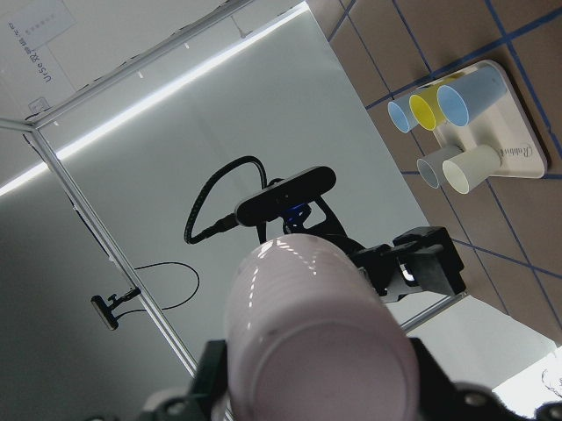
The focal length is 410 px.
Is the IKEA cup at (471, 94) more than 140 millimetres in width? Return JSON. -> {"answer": false}
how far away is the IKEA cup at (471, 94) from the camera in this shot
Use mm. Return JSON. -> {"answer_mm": 632}
